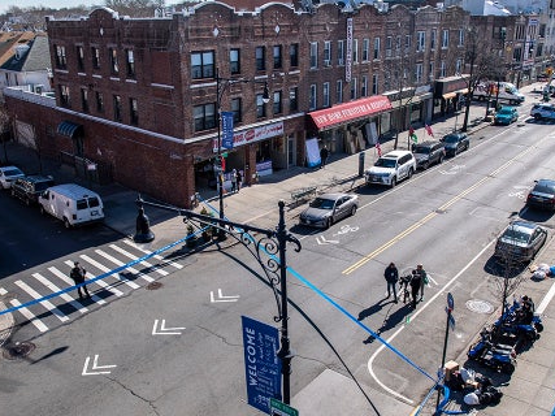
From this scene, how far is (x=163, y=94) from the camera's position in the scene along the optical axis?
104 ft

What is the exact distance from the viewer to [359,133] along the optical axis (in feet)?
150

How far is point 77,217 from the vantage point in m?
28.9

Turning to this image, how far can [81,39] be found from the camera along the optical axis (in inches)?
1477

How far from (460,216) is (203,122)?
626 inches

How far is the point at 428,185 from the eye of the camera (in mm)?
36962

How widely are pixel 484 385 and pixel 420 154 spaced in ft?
87.4

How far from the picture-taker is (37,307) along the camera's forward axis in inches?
858

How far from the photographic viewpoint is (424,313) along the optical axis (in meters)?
20.8

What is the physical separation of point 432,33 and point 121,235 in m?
38.1

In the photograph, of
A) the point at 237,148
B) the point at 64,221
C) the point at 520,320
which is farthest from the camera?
the point at 237,148

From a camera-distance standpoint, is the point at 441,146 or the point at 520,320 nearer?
the point at 520,320

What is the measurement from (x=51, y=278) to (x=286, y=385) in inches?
654

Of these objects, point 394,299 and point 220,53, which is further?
point 220,53

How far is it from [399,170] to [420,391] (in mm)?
22337

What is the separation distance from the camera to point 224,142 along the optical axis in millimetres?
30621

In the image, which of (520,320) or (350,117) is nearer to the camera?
(520,320)

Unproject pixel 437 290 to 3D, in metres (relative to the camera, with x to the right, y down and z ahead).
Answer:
(6.61, 3.41, 22.51)

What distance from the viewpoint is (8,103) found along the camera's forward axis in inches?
1944

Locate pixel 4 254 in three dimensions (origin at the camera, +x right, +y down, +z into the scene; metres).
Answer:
(-13.36, 2.26, 26.75)

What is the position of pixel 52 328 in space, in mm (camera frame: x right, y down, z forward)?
(-8316, 4448, 20203)

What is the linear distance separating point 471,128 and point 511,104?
15.5 metres

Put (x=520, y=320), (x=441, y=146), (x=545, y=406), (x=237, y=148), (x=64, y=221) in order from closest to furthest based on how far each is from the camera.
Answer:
(x=545, y=406)
(x=520, y=320)
(x=64, y=221)
(x=237, y=148)
(x=441, y=146)
